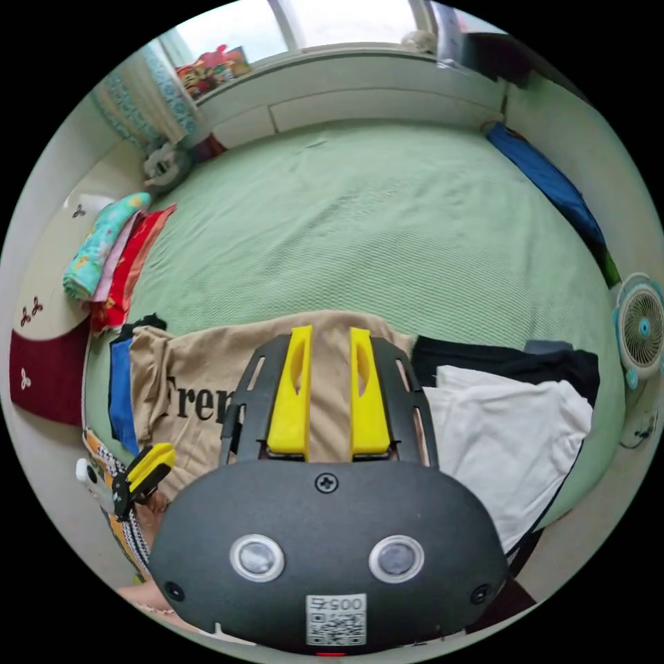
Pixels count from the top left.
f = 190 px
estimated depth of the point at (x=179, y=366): 33 cm
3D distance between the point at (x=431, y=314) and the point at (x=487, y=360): 12 cm
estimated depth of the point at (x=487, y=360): 19 cm
